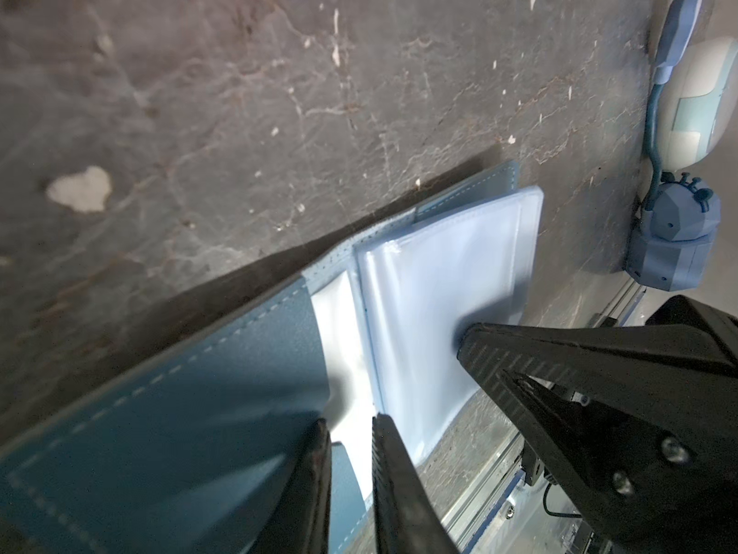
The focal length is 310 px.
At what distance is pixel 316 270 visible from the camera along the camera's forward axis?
81 mm

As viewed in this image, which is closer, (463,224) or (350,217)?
(350,217)

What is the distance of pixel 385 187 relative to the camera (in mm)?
93

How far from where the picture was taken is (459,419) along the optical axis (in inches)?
6.72

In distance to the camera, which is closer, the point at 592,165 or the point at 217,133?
the point at 217,133

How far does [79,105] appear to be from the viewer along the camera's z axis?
0.04m

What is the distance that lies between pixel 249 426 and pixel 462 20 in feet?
0.42

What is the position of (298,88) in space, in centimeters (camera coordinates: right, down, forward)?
(-1.6, -4.0, 6.7)

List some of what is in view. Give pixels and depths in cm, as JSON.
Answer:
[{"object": "blue gadget", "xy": [672, 240], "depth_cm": 31.3}]

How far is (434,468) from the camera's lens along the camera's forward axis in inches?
6.54

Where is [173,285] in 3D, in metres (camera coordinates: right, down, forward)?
(-0.040, 0.001, 0.061)

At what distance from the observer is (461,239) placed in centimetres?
11.4

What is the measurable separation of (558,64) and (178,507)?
20.7 cm

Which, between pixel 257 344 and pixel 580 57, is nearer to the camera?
pixel 257 344

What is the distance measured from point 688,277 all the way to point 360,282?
1.309ft

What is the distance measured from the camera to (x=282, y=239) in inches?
2.94

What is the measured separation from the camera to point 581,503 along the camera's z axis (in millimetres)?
122

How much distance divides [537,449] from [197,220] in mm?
139
